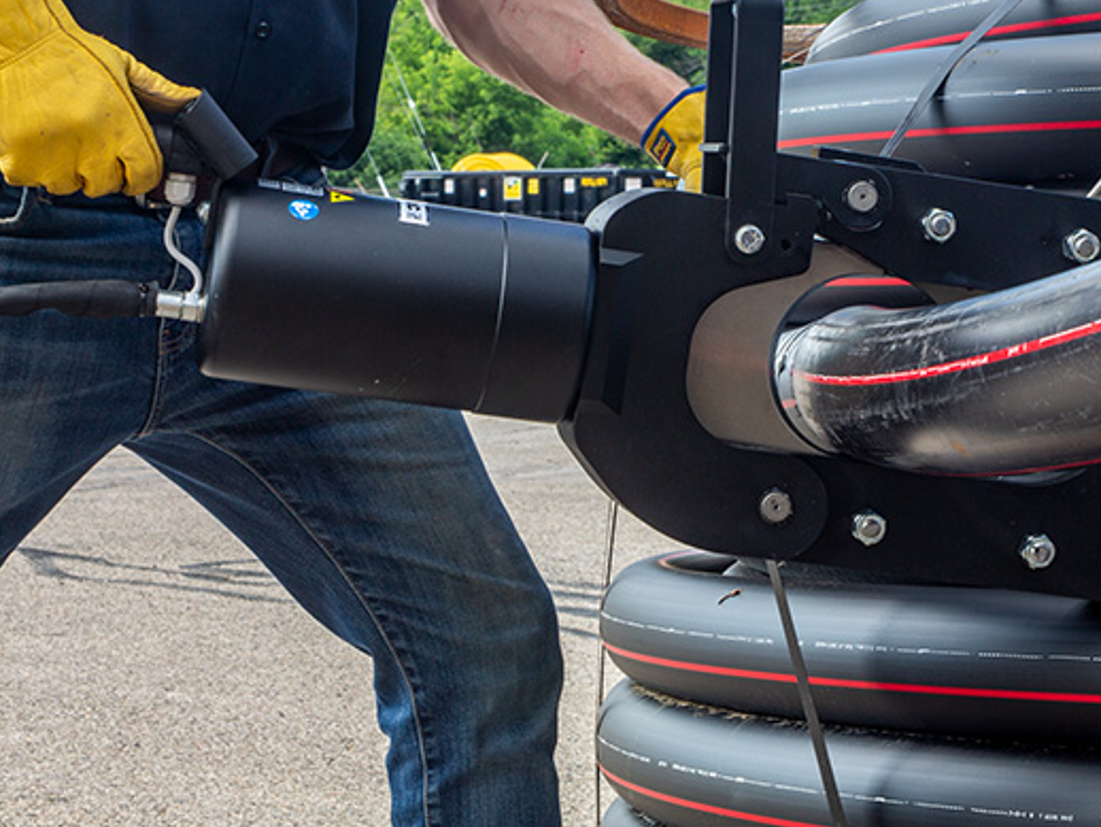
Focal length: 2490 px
The black cylindrical tool body at x=396, y=300 sits 2.49 m from the camera.
The depth of the black hydraulic tool at x=785, y=264 is 2.57 m.
The photo places pixel x=434, y=332 at a depth of 2.50 m.
In camera coordinates, pixel x=1012, y=390 has a depth of 2.28 m.
Measured point to point, the black hydraulic tool at x=785, y=264 and pixel x=434, y=332 are 0.37 m apart.
